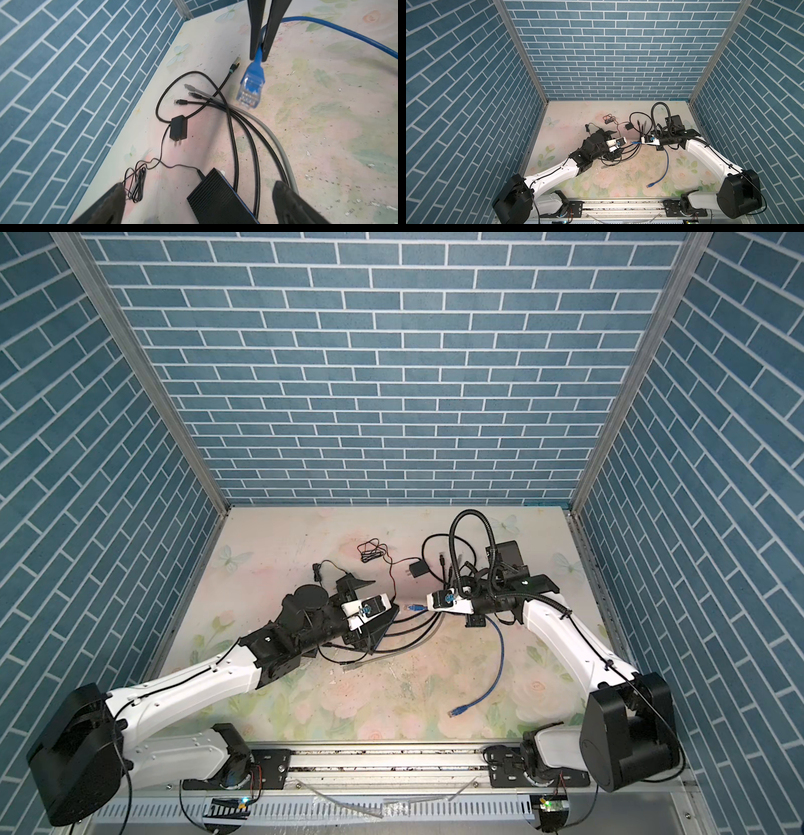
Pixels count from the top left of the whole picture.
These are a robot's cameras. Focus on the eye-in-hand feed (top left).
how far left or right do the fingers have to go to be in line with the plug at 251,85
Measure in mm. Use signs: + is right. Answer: 34
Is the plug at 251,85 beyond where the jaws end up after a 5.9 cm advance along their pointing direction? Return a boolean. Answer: False
